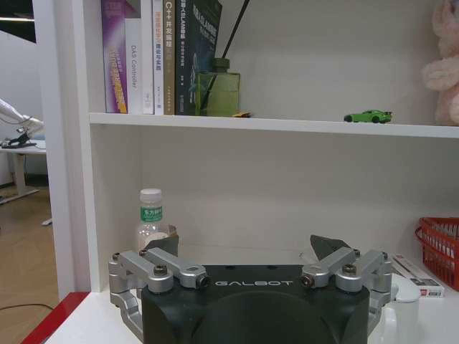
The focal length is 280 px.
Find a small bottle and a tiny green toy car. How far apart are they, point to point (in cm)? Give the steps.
Small bottle: pixel (217, 89), depth ≈ 57.4 cm
Tiny green toy car: pixel (375, 116), depth ≈ 50.3 cm
Gap across the image ≈ 29.4 cm
Depth gap = 57.4 − 50.3 = 7.1 cm
Distance = √(gap across the image² + depth gap²) = √(29.4² + 7.1²) = 30.2 cm
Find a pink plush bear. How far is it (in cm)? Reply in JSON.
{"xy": [440, 74], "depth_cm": 54.3}
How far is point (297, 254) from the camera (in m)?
0.74
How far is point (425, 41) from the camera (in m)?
0.65
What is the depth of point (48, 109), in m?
0.73
